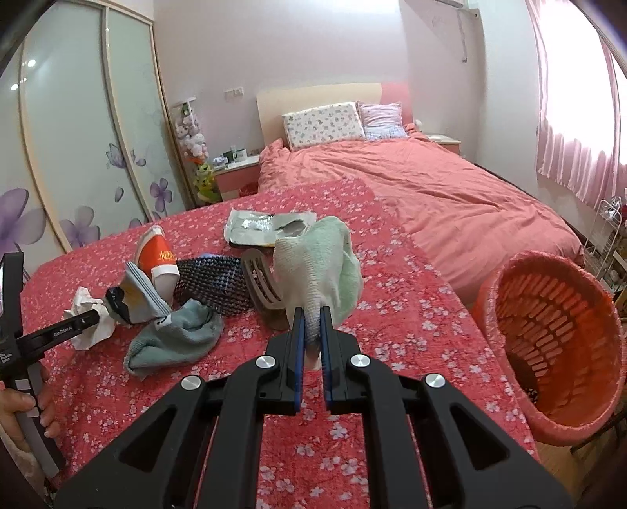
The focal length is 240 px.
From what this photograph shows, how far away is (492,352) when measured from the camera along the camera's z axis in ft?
0.49

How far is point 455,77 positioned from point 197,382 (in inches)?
119.49

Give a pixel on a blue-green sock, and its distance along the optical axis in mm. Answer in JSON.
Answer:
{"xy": [176, 340], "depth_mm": 179}

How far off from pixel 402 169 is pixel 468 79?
2.03 metres

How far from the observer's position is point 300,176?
1256 millimetres

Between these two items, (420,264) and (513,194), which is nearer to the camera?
(420,264)

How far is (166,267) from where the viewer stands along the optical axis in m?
0.22

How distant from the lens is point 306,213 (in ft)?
1.15

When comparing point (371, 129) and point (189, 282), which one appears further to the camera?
point (371, 129)

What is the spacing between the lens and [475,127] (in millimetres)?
2112

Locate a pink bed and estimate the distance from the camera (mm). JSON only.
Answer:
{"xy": [431, 188], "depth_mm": 991}

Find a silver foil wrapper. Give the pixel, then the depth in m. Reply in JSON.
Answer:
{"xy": [266, 227], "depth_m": 0.314}

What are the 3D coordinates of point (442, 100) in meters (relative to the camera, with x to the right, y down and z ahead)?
(1.362, -1.643, 1.921)

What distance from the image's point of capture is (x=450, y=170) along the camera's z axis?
116.0 cm

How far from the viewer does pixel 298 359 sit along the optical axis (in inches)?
3.13

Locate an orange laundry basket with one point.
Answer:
(549, 345)

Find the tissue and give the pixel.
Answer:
[84,303]

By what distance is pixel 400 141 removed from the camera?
66.38 inches

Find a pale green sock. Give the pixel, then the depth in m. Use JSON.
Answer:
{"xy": [321, 262], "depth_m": 0.131}

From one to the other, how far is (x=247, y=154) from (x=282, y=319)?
2142 millimetres

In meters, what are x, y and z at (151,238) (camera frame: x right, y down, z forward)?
(-0.195, -0.019, 0.243)

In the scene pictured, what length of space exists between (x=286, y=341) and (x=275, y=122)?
211.1 centimetres

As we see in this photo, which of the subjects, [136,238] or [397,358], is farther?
[136,238]
